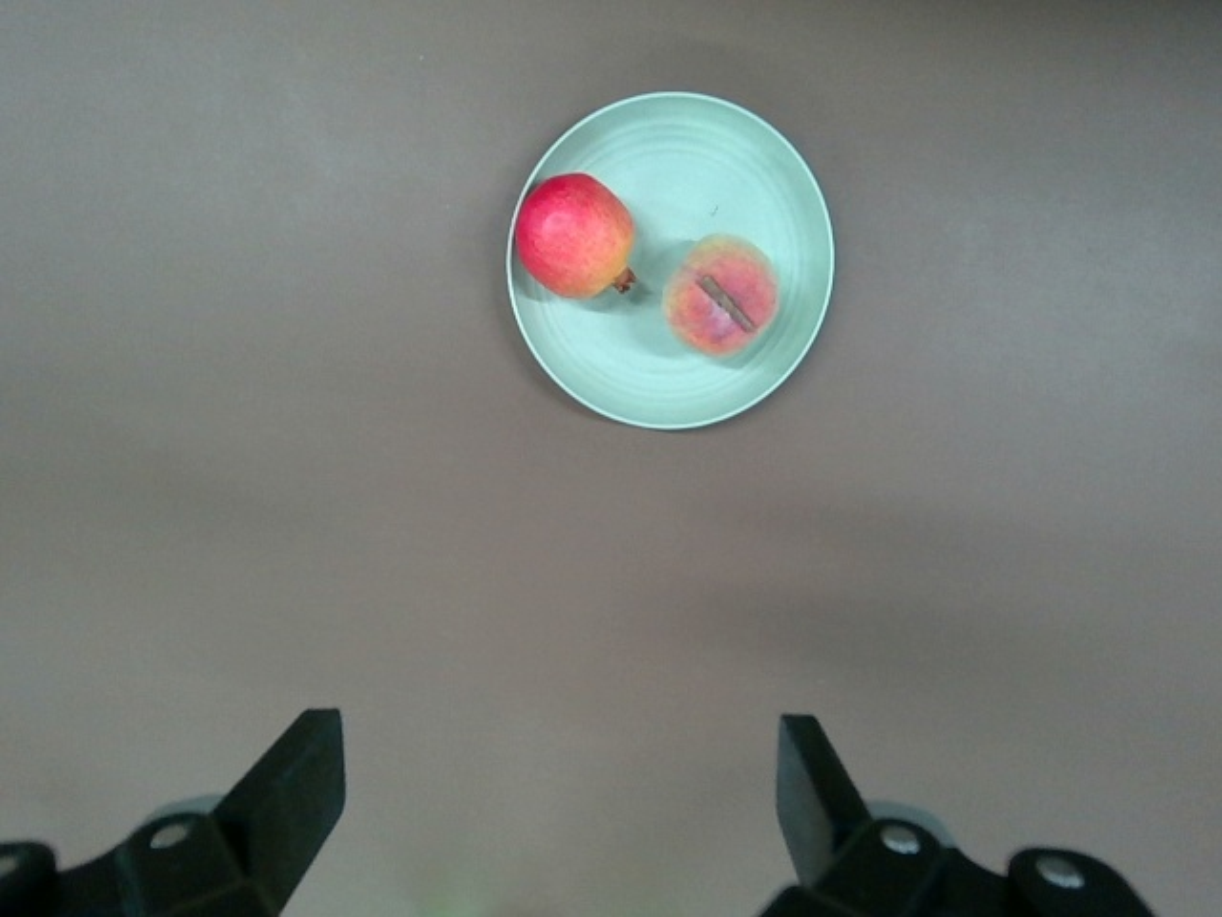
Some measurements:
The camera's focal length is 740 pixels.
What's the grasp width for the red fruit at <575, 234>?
74mm
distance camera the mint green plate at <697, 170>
514mm
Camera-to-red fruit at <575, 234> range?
456mm
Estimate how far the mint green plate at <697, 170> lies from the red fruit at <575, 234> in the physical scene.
118mm
